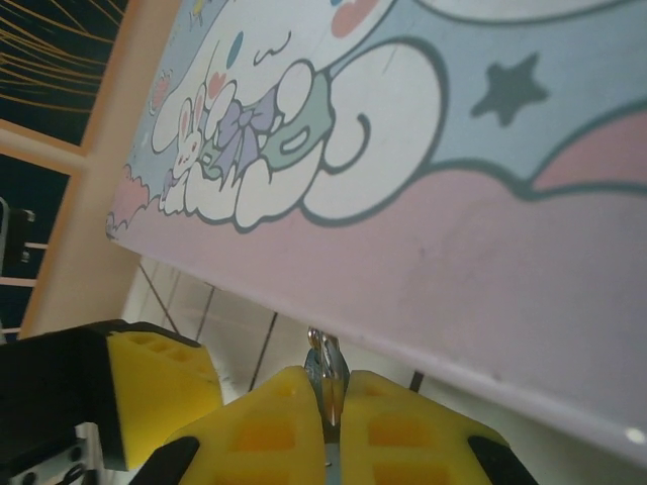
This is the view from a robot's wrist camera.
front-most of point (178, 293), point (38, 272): point (178, 293)
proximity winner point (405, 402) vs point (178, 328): point (405, 402)
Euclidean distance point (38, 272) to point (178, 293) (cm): 32.9
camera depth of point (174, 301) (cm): 36.8
